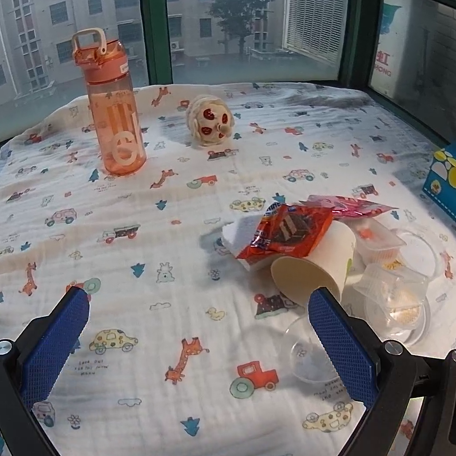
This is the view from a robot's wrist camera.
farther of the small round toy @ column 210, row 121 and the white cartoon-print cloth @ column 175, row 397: small round toy
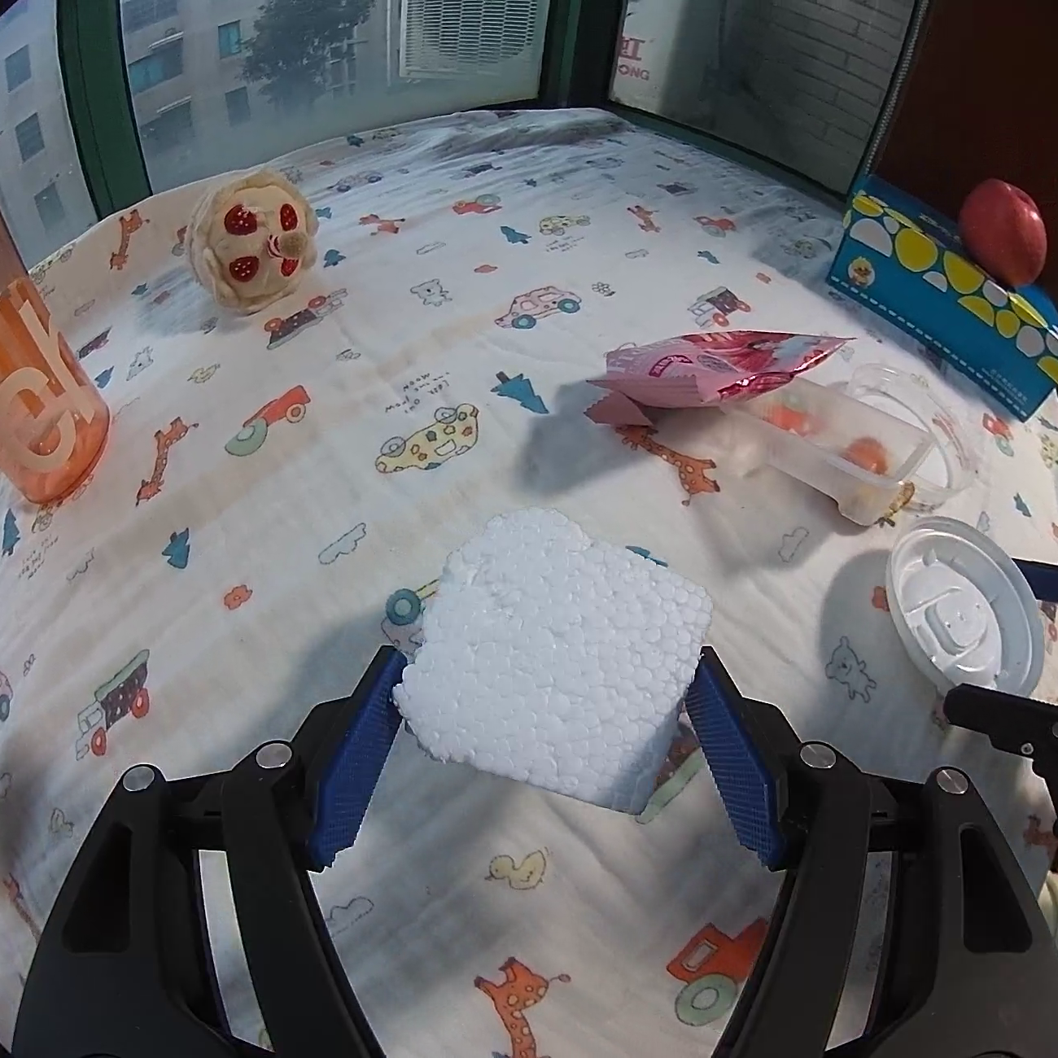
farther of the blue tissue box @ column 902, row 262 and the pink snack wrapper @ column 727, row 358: blue tissue box
